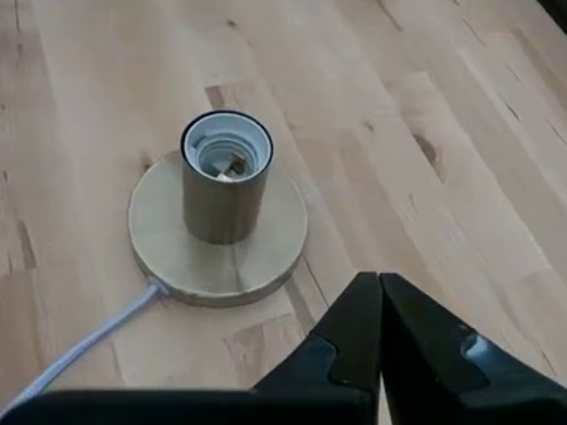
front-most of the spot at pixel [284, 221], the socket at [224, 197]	socket at [224, 197]
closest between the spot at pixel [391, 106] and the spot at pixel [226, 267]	spot at pixel [226, 267]
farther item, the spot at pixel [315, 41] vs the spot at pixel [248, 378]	spot at pixel [315, 41]
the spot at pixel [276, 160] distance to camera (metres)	0.298
